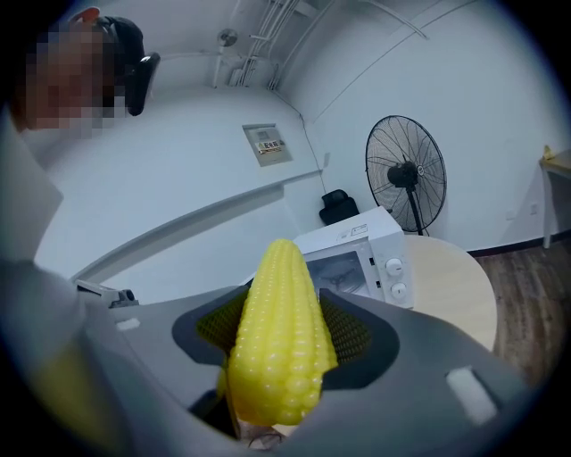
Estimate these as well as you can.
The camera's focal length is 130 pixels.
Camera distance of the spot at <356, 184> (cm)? Approx. 146.9 centimetres
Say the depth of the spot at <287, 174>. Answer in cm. Approx. 140.8 centimetres
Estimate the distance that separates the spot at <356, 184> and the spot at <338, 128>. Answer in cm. Approx. 70.3 centimetres
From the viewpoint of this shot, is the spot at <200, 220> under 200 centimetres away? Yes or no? Yes
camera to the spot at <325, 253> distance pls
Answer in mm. Approx. 379 millimetres
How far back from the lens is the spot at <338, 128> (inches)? Approx. 52.1 inches
